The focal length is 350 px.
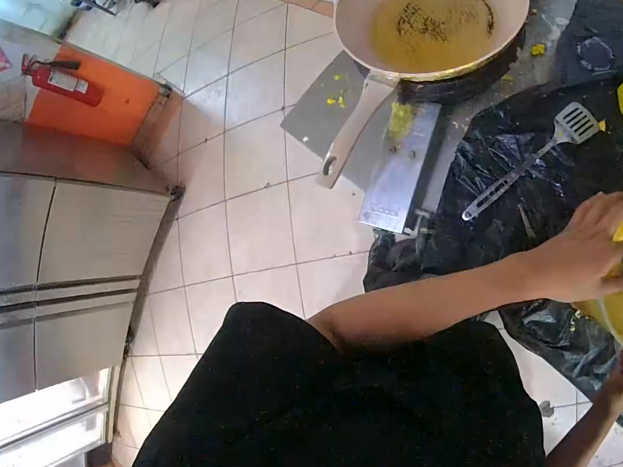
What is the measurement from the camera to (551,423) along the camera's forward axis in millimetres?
1076

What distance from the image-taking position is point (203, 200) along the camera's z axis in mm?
1871

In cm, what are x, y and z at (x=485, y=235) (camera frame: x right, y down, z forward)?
(30.9, -0.3, 57.7)

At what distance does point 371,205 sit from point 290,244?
42.34 inches

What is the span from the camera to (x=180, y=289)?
1.915 metres

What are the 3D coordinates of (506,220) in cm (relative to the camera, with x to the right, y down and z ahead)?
(34.3, -3.1, 56.0)

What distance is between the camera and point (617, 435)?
2.918ft

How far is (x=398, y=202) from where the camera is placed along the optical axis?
58.8 centimetres

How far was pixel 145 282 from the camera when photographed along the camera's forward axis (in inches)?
77.15

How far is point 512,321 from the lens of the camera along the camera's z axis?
1.752ft

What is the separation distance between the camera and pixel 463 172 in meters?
0.593

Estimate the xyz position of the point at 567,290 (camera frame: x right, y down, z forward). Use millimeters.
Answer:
(251, 51, 279)

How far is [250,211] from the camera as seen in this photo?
1.763 meters

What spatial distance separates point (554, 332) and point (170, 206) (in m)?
1.969
